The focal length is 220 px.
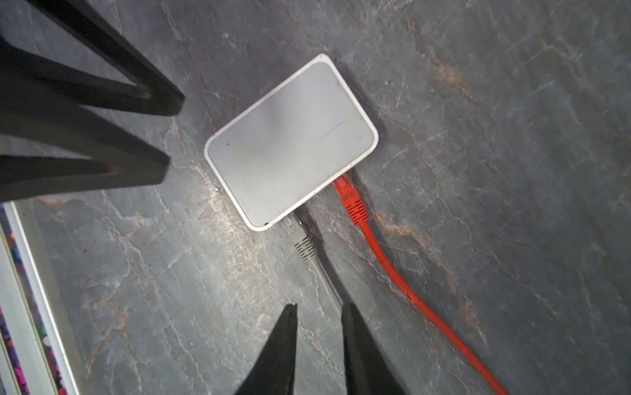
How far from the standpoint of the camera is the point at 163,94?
0.330 ft

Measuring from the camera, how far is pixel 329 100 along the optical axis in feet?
0.482

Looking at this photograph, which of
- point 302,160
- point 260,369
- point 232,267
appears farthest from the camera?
point 232,267

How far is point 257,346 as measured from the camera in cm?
16.8

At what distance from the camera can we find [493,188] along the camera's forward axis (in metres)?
0.163

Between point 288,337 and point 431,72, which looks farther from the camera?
point 431,72

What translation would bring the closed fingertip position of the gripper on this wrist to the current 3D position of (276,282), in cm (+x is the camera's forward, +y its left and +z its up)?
(7.4, 3.1, -1.5)

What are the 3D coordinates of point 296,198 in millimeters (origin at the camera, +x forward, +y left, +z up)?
(147, 14, -5)

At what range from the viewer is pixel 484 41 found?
16.4 cm

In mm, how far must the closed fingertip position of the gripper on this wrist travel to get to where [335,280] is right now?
75

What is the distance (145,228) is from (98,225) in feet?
0.124

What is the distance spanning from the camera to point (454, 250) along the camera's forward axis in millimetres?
164

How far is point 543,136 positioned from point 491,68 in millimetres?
60

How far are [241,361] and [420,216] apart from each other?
0.170m

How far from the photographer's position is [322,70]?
14.7 centimetres

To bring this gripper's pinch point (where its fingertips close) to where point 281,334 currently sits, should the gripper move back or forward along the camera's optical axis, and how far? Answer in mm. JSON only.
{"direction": "back", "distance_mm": 18}

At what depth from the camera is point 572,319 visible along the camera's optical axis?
0.526 ft

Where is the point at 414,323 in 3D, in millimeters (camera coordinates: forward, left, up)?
(164, -71, -93)

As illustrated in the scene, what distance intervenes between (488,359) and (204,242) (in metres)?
0.227

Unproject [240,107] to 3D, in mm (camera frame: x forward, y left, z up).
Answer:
(171, 60, 59)

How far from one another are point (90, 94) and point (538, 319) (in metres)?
0.294

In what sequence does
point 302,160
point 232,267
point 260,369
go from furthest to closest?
point 232,267, point 302,160, point 260,369

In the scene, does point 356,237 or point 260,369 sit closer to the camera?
point 260,369

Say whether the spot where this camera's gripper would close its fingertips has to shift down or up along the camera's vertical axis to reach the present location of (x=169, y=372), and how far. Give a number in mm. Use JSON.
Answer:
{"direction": "down", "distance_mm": 82}

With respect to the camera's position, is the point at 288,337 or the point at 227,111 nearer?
the point at 288,337

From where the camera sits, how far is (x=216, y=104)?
17.2 cm

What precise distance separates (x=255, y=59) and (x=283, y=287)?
164 millimetres
